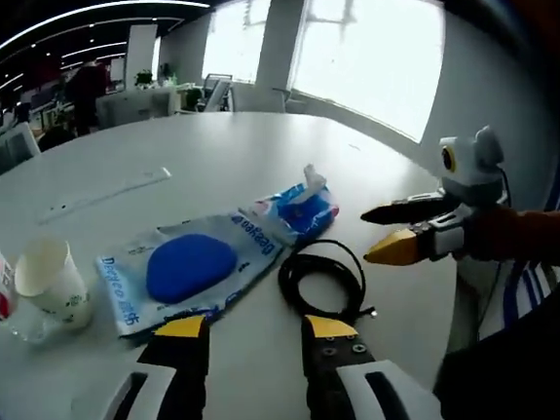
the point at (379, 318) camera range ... 20 centimetres
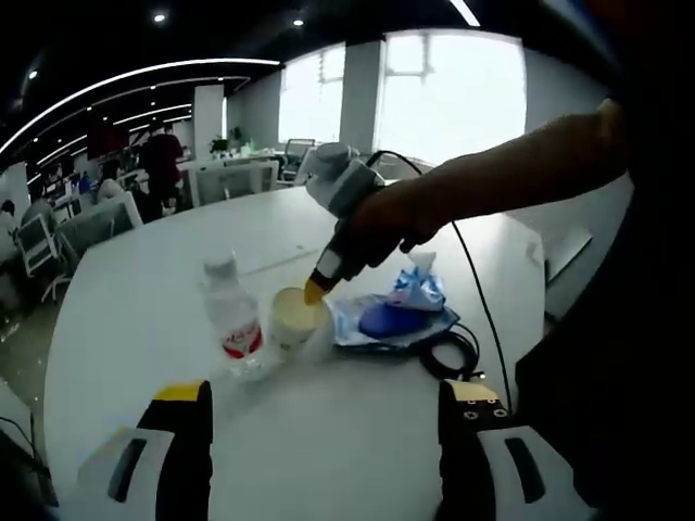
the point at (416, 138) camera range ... 229 centimetres
